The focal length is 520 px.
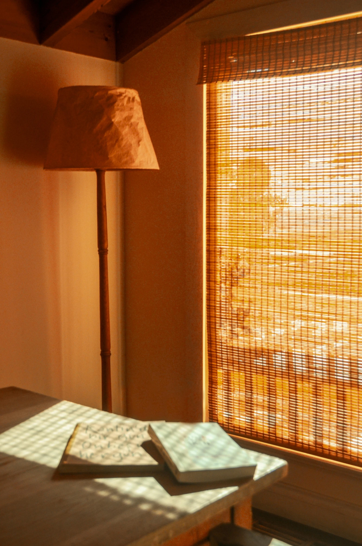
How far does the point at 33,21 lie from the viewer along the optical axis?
2291mm

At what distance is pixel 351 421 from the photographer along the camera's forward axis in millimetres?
2100

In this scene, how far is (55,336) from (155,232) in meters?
0.72

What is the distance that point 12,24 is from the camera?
2.20 m

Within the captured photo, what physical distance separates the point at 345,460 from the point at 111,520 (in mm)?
1489

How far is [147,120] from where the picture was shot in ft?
8.76

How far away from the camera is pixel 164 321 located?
2656mm

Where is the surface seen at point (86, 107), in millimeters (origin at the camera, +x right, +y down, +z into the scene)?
(-371, -650, 2047)

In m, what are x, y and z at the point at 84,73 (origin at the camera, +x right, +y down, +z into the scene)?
(-0.47, -0.98, 2.57)

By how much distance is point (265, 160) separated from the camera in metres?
2.26

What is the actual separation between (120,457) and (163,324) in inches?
59.5

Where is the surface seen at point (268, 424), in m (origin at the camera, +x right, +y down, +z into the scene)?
(0.39, 0.68, 2.33)

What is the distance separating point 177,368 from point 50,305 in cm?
70

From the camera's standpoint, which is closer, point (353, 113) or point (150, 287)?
point (353, 113)

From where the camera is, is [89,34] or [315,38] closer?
[315,38]

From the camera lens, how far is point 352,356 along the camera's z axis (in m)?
2.08

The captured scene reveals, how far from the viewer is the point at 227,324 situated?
2426 mm

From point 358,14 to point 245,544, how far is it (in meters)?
1.86

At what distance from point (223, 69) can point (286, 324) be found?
1143mm

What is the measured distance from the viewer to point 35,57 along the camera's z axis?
2.33 metres
